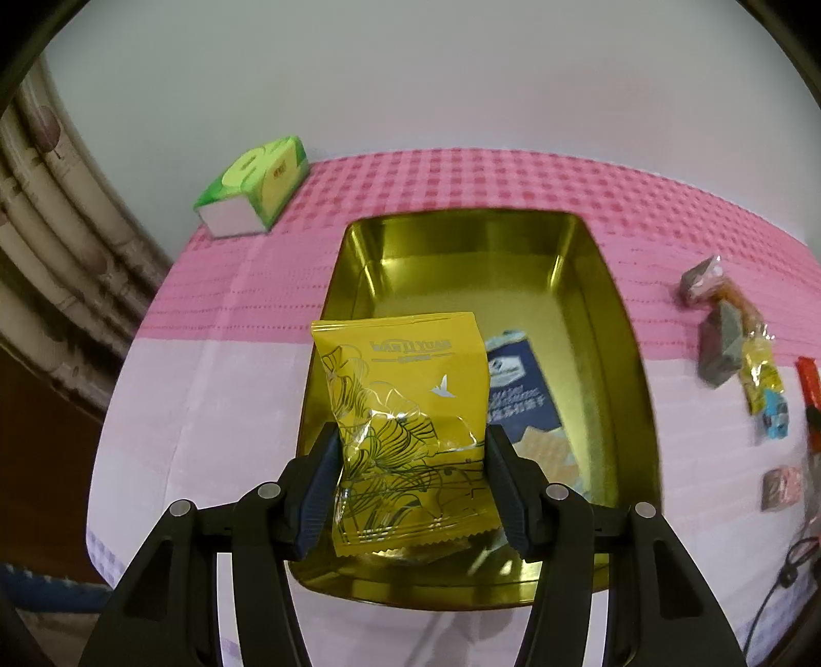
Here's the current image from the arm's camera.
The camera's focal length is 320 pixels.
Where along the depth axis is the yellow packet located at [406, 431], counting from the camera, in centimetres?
Around 10.5 cm.
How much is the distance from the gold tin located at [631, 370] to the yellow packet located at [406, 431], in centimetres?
roughly 12.9 cm
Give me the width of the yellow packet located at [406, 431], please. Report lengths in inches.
About 2.0 in, judging by the image.
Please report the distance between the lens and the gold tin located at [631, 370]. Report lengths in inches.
Approximately 5.6 in.
